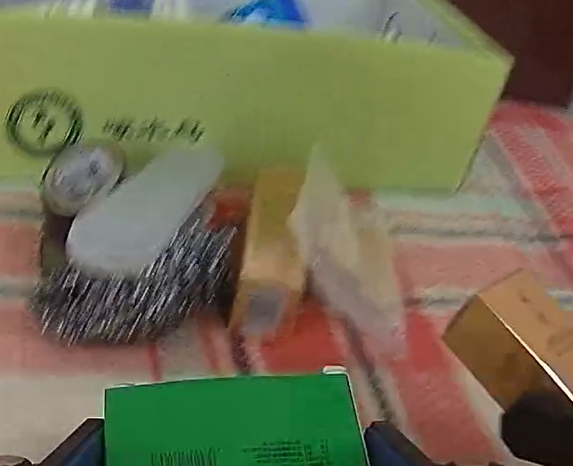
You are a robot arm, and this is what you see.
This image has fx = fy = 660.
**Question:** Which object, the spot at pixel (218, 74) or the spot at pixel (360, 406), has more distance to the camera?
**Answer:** spot at pixel (218, 74)

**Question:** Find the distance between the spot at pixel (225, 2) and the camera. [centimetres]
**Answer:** 42.0

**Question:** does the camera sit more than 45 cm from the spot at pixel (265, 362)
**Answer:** No.

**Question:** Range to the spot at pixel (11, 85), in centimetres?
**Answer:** 26.5

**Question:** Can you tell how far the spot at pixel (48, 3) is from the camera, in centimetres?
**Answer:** 38.7

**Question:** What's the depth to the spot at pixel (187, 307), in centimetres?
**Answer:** 23.6

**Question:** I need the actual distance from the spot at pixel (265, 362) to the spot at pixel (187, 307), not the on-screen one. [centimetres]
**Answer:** 3.7

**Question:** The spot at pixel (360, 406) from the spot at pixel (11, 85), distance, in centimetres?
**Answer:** 19.7

